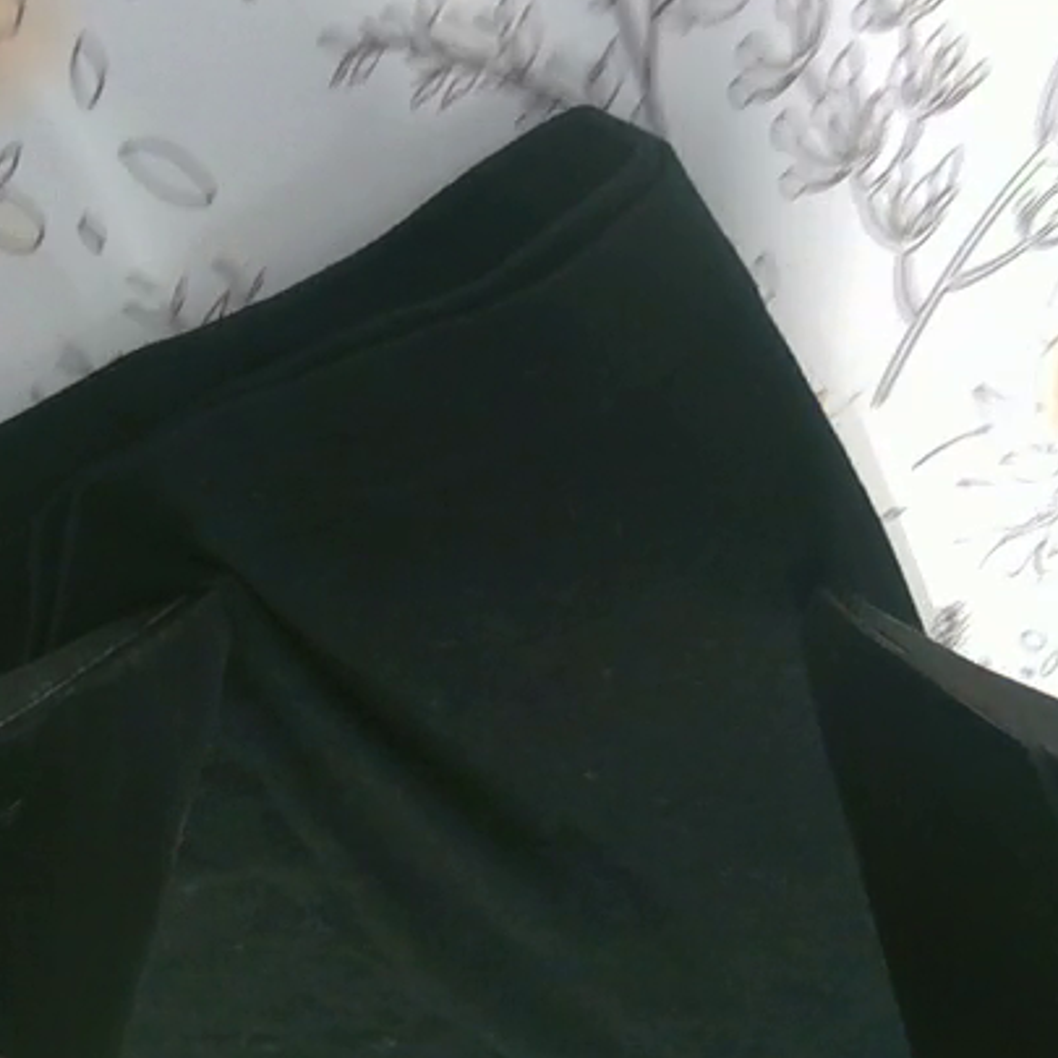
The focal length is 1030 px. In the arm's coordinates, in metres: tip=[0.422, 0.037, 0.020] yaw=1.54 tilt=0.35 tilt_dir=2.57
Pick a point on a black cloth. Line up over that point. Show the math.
Black cloth: pixel (510, 489)
Where the gripper would land: (503, 600)
Error right in the picture ~ 0.000 m
Error up in the picture ~ 0.019 m
Picture right, in the arm's axes = (cos(yaw), sin(yaw)) = (cos(1.54), sin(1.54)) = (0.031, 1.000)
Picture up, in the arm's axes = (-sin(yaw), cos(yaw)) = (-1.000, 0.031)
Move = error right * picture right + error up * picture up = 0.000 * (0.031, 1.000) + 0.019 * (-1.000, 0.031) = (-0.019, 0.001) m
Goal = tip + move = (0.422, 0.037) + (-0.019, 0.001) = (0.403, 0.038) m
Length of the move = sqrt((-0.019)**2 + 0.001**2) = 0.019 m
Lined up before moving (within 0.02 m)? 0.019 < 0.02, so yes
